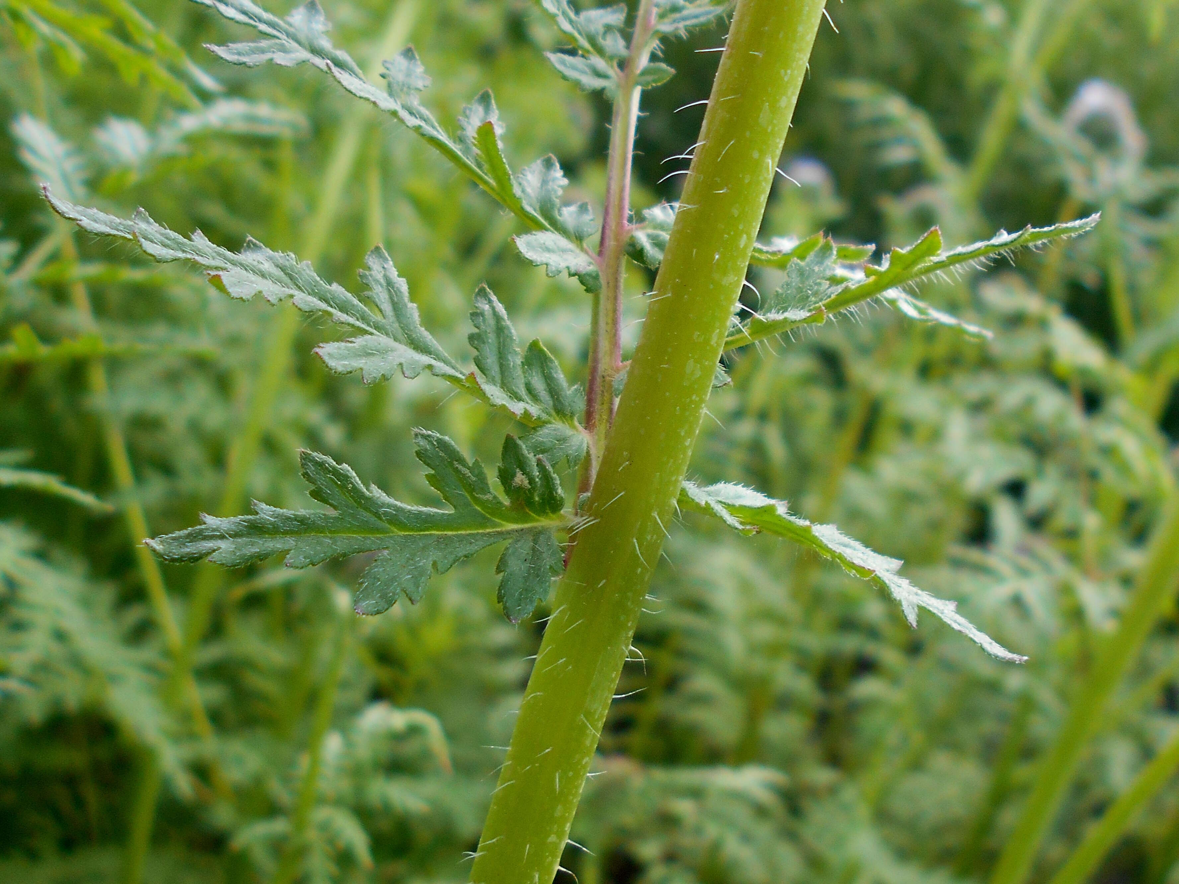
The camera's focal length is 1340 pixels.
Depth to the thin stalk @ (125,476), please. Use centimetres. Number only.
19.8
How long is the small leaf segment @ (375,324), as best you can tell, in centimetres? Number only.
4.0
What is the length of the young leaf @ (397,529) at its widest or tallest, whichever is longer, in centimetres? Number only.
2.8
